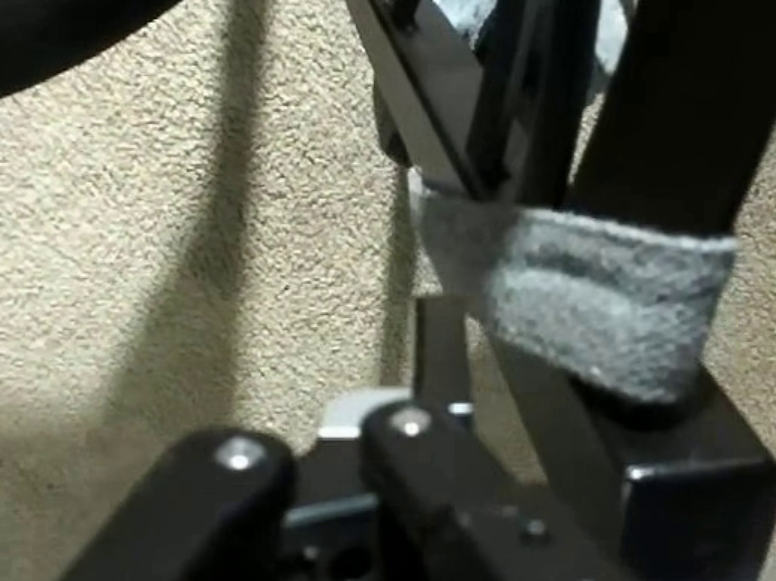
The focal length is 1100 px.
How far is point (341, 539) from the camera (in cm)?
11.7
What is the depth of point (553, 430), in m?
0.18
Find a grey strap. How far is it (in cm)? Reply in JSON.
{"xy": [591, 291], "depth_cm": 16.8}
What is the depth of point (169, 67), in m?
1.04
